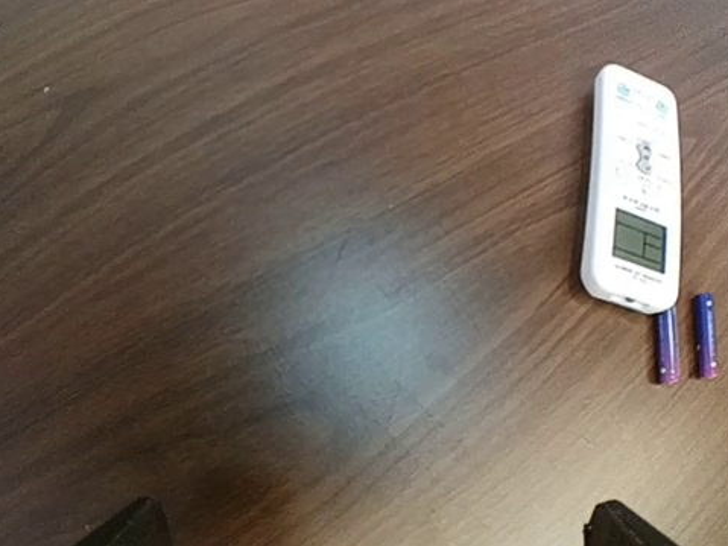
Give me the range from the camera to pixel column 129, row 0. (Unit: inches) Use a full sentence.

From the lens, pixel column 129, row 0 is about 9.8 in away.

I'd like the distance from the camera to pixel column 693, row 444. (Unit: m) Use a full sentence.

The estimated depth of pixel column 693, row 444 from the camera is 0.205 m.

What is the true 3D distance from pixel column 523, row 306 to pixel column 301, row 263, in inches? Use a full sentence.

The straight-line distance between pixel column 523, row 306 and pixel column 301, row 263 is 3.9 in.

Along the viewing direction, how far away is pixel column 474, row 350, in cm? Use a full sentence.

The depth of pixel column 474, row 350 is 21.0 cm.

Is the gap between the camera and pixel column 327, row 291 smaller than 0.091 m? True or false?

false

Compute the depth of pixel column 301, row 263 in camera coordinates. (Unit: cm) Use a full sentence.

The distance between the lens and pixel column 301, row 263 is 21.4 cm.

